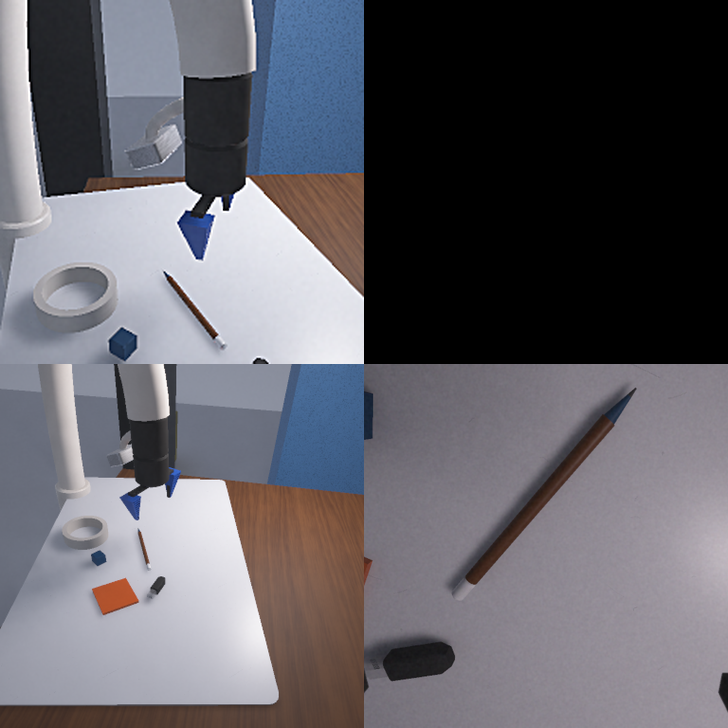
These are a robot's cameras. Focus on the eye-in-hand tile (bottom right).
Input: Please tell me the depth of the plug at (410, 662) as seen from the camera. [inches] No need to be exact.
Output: Approx. 8 in.
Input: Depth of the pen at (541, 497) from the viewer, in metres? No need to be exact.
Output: Approx. 0.17 m.
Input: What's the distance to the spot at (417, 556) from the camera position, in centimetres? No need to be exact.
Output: Approx. 20 cm.
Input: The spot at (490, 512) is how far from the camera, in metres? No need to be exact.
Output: Approx. 0.19 m.
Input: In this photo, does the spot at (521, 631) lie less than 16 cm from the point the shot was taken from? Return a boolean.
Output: False
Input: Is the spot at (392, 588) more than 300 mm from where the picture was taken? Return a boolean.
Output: False
